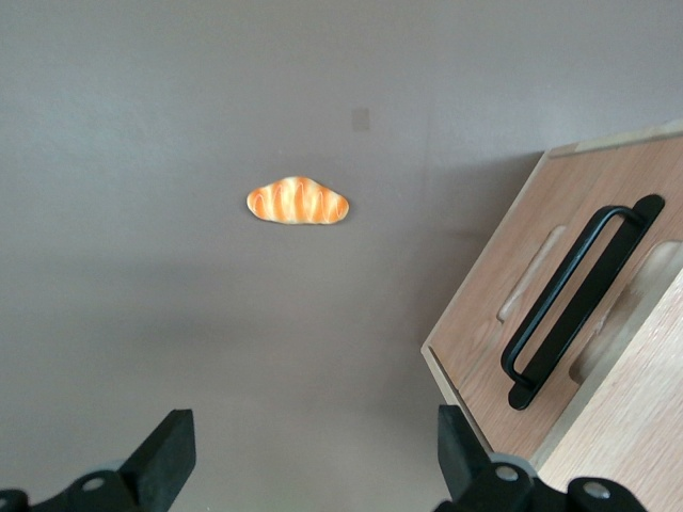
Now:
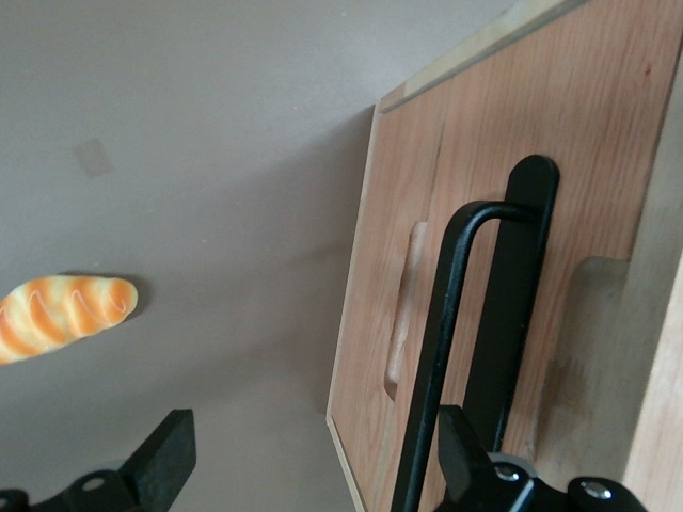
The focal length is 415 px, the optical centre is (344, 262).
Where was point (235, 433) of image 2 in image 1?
[359, 329]
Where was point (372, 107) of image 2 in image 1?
[542, 152]
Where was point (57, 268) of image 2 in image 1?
[310, 176]
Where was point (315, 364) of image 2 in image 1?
[431, 307]
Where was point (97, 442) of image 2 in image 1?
[279, 293]
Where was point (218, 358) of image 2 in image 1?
[373, 274]
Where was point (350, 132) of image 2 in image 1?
[520, 163]
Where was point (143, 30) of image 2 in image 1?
[423, 57]
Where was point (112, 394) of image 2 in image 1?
[302, 267]
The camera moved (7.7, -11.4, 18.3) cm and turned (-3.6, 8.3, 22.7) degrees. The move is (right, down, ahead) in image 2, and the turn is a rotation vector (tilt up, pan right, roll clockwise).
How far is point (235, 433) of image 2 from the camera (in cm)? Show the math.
In image 1: (359, 329)
Lens distortion: small
With the camera's turn undone = (359, 329) rotated by (3.6, -8.3, -22.7) degrees = (320, 304)
Parallax in y = 304 − 433 = -129 px
Pixels from centre = 304 − 262 = 42 px
Depth = (focal length × move down − pixels from centre × move ahead) / parallax = (415 × (-11.4) − 42 × 18.3) / (-129) = (-4731 − 768.6) / (-129) = -5499.6 / (-129) = 42.6 cm
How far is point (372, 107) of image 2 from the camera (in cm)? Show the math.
In image 1: (542, 152)
Lens distortion: small
With the camera's turn undone = (542, 152) rotated by (3.6, -8.3, -22.7) degrees = (418, 75)
Parallax in x = 418 − 372 = 46 px
Pixels from centre = 418 − 344 = 74 px
Depth = (focal length × move right − pixels from centre × move ahead) / parallax = (415 × 7.7 − 74 × 18.3) / 46 = (3195.5 − 1354.2) / 46 = 1841.3 / 46 = 40.0 cm
